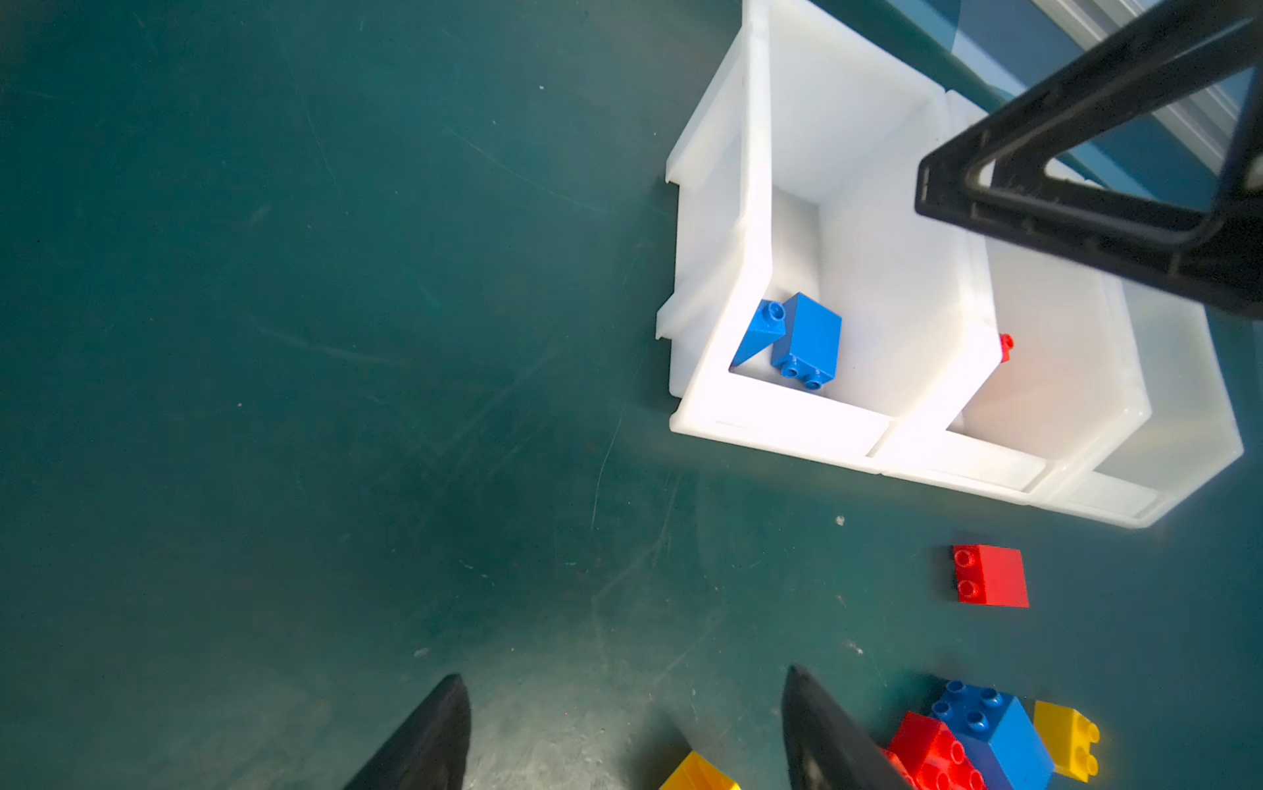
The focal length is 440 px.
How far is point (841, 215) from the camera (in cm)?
26.3
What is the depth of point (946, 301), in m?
0.196
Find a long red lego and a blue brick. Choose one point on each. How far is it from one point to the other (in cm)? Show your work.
Long red lego: pixel (989, 569), depth ≈ 25.3 cm
Blue brick: pixel (984, 717), depth ≈ 21.8 cm
Difference in the image plane ≈ 6.5 cm
Depth difference = 25.3 − 21.8 = 3.5 cm
Distance = √(difference in the image plane² + depth difference²) = √(6.5² + 3.5²) = 7.4 cm
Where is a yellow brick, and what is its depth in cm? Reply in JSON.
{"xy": [1067, 733], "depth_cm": 24.8}
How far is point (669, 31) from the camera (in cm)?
27.2
